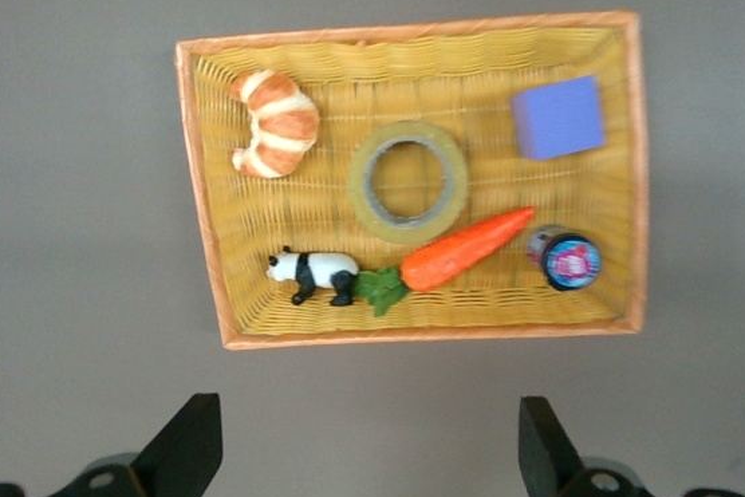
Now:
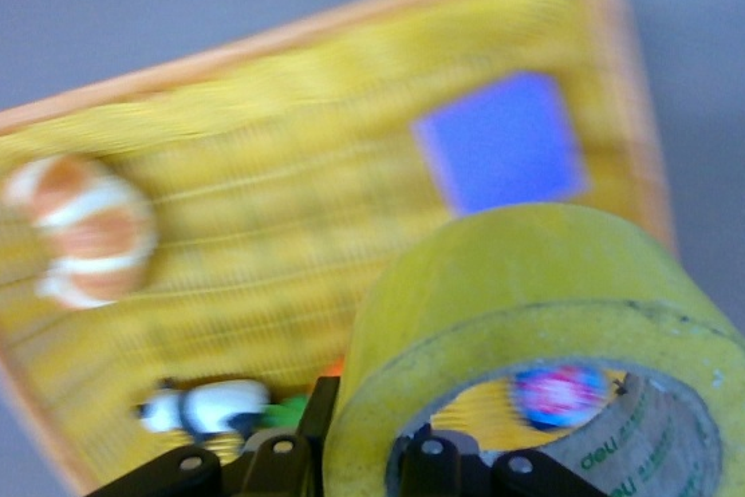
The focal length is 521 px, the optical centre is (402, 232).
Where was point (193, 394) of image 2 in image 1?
[309, 255]
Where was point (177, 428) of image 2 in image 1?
[291, 279]
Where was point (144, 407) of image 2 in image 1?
[271, 260]
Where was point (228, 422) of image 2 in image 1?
[332, 278]
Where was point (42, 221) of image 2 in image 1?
[257, 109]
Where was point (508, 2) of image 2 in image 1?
[579, 37]
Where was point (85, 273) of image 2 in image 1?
[273, 149]
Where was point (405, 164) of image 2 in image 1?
[489, 126]
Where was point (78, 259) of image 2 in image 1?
[276, 137]
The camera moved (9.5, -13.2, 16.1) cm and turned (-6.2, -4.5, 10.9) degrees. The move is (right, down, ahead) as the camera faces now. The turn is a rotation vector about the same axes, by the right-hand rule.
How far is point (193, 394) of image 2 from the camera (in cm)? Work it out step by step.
Same point in image 1: (309, 255)
Lens distortion: small
Corrected for the turn = (309, 255) rotated by (6.2, 4.5, -10.9) degrees = (351, 212)
Disparity in y = 212 - 394 = -182 px
Pixels from centre = 212 - 232 = -20 px
Depth = (focal length × move down - pixels from centre × move ahead) / disparity = (521 × (-13.2) - (-20) × 16.1) / (-182) = (-6877.2 - (-322)) / (-182) = -6555.2 / (-182) = 36.0 cm
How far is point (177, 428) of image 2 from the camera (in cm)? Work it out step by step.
Same point in image 1: (291, 279)
Lens distortion: small
Corrected for the turn = (291, 279) rotated by (6.2, 4.5, -10.9) degrees = (339, 238)
Disparity in y = 238 - 428 = -190 px
Pixels from centre = 238 - 232 = 6 px
Depth = (focal length × move down - pixels from centre × move ahead) / disparity = (521 × (-13.2) - 6 × 16.1) / (-190) = (-6877.2 - 96.6) / (-190) = -6973.8 / (-190) = 36.7 cm
